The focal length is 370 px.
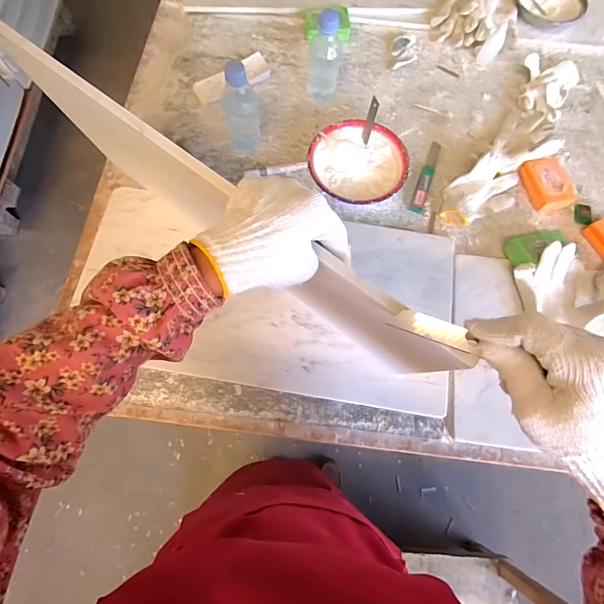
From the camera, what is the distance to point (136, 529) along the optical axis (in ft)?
4.08

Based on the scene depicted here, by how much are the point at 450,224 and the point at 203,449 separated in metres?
1.10

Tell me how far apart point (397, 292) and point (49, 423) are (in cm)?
51.2

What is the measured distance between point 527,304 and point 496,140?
0.34m

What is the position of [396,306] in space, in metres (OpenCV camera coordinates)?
(0.072, 0.004, 0.286)

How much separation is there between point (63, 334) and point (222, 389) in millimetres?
363

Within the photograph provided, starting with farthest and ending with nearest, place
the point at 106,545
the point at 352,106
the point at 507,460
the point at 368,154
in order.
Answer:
the point at 106,545, the point at 352,106, the point at 368,154, the point at 507,460

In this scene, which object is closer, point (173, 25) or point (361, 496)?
point (173, 25)

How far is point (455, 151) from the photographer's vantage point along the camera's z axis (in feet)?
2.39

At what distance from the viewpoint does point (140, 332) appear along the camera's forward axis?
0.23m

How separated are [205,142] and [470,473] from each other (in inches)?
53.94

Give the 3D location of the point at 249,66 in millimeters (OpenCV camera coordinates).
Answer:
(-107, -478, 759)

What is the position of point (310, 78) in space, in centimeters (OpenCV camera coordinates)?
(1.6, -43.3, 72.4)

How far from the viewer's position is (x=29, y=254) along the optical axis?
5.061 feet

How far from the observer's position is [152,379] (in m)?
0.58

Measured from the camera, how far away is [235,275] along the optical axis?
0.25m

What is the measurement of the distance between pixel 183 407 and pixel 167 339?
1.195 ft

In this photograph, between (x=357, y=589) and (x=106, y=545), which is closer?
(x=357, y=589)

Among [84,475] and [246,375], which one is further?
[84,475]

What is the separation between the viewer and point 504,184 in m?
0.70

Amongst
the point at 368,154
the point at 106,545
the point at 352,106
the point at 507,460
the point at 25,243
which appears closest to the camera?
the point at 507,460

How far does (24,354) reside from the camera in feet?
0.76

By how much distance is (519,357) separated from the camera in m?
0.25
